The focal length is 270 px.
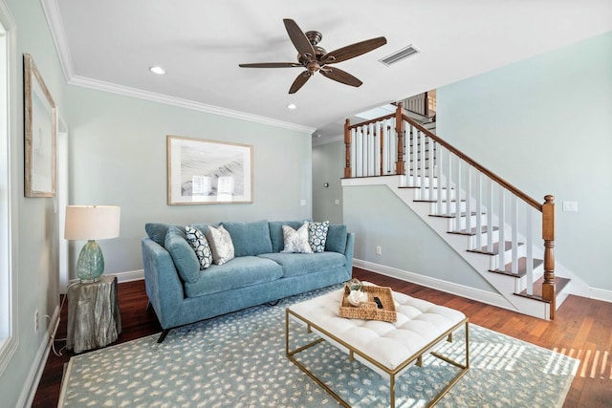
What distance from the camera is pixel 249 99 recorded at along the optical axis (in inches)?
153

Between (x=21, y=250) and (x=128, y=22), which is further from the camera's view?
(x=128, y=22)

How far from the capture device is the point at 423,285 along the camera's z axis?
3.48 meters

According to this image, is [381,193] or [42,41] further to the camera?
[381,193]

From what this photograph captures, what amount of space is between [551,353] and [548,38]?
103 inches

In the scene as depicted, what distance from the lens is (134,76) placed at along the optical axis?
3170 millimetres

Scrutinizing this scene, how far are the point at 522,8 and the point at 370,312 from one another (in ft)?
8.21

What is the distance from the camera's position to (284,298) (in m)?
2.95

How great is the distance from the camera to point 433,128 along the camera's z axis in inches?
216

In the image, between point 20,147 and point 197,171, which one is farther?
point 197,171

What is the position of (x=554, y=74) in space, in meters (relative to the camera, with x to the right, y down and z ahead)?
(3.04, -1.59, 3.27)

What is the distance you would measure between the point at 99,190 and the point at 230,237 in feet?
6.14

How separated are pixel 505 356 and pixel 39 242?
3.38 m

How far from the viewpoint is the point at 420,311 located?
69.7 inches

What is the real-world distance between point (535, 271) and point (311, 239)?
2604 mm

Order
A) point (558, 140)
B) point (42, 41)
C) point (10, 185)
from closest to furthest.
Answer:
point (10, 185), point (42, 41), point (558, 140)

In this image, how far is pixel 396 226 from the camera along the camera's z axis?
12.5ft

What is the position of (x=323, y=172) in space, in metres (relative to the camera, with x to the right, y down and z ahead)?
(0.44, -0.79, 6.71)

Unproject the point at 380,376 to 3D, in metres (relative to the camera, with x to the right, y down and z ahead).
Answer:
(0.47, 1.10, 1.70)

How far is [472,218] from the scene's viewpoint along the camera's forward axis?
364cm

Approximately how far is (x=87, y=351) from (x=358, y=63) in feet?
11.5

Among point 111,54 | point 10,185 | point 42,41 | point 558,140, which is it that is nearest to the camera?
point 10,185

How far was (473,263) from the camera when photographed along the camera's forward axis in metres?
3.00
